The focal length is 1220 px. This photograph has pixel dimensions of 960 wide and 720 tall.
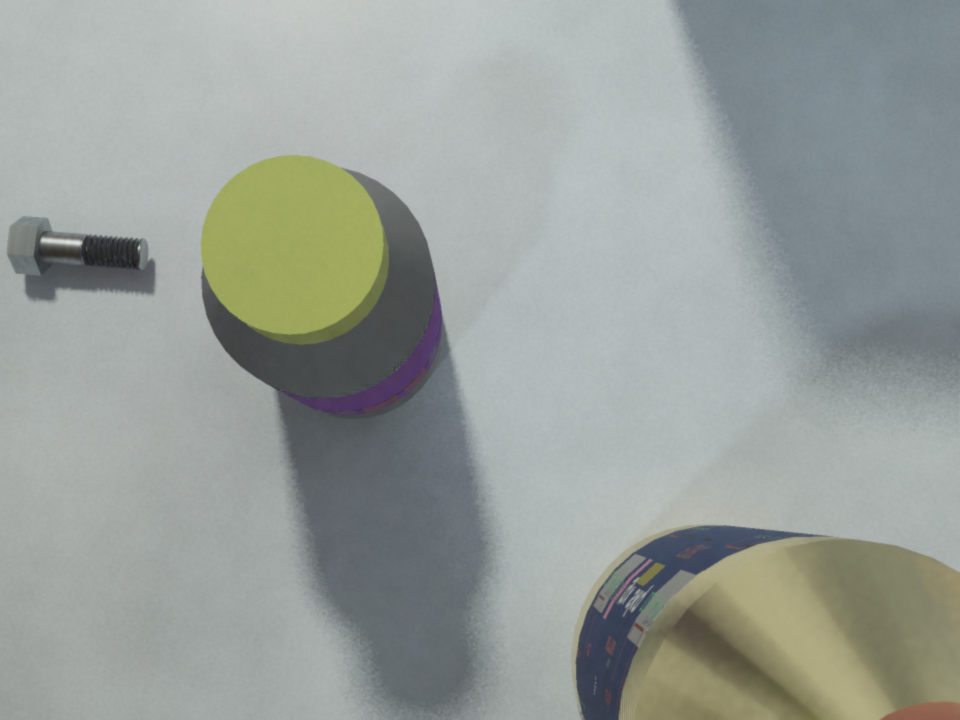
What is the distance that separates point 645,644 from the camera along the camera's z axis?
19.3 centimetres

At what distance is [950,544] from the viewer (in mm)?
296

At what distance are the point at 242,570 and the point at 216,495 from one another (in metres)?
0.019

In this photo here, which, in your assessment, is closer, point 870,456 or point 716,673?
point 716,673

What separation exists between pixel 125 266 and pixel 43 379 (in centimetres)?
3.5

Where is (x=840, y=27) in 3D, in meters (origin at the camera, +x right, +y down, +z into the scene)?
(0.092, -0.085, 0.311)

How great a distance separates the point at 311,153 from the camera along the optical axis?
30.7 centimetres

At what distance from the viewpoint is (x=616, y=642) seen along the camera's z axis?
0.720 feet

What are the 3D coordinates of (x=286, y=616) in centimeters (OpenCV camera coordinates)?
(-4.7, 6.2, 29.4)

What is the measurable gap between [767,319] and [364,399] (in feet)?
0.357

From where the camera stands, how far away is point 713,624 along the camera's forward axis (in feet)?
0.579

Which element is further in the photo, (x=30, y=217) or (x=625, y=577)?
(x=30, y=217)

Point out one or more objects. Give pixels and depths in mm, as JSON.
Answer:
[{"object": "bottle", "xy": [322, 286], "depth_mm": 199}]

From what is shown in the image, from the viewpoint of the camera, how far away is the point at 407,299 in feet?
0.730

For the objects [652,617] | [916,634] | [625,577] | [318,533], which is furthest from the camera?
[318,533]

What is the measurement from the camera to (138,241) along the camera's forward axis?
297 millimetres

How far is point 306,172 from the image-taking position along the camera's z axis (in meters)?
0.201

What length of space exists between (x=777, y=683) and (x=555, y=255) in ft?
0.523
